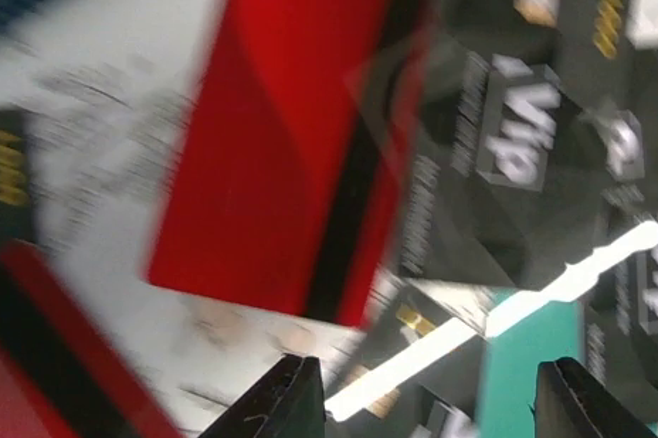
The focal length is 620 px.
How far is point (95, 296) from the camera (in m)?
0.137
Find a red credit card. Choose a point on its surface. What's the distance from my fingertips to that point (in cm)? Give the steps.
Where the fingertips would meet: at (432, 390), depth ~ 9.5 cm
Red credit card: at (291, 170), depth ~ 14.5 cm
Ahead = object depth - fingertip depth = 14.5 - 9.5 = 5.0 cm
Right of the fingertips ~ -3.2 cm
Down from the fingertips ~ -3.4 cm
Straight-line distance = sqrt(ahead**2 + right**2 + down**2) = sqrt(5.0**2 + (-3.2)**2 + (-3.4)**2) = 6.8 cm
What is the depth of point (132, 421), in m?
0.140
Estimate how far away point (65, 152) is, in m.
0.134
